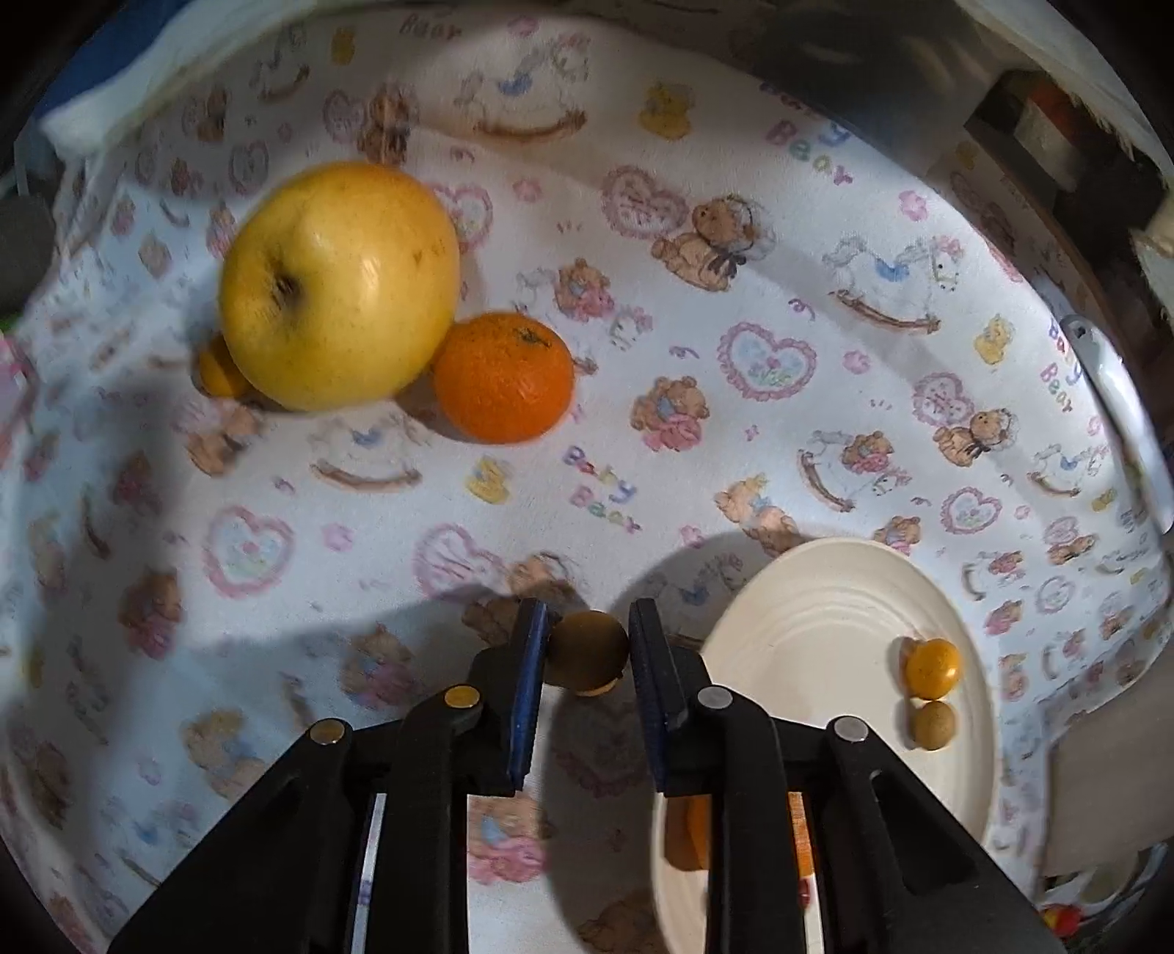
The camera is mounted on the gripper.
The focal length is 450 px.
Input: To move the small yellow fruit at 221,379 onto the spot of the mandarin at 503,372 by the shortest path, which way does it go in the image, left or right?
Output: right
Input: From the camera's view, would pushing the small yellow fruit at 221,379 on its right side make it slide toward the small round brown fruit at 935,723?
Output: no
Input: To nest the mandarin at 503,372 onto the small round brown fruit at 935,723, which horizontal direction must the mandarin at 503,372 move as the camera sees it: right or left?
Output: right
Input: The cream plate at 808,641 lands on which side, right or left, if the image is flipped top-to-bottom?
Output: right
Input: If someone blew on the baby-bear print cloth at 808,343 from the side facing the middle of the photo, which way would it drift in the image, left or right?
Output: right
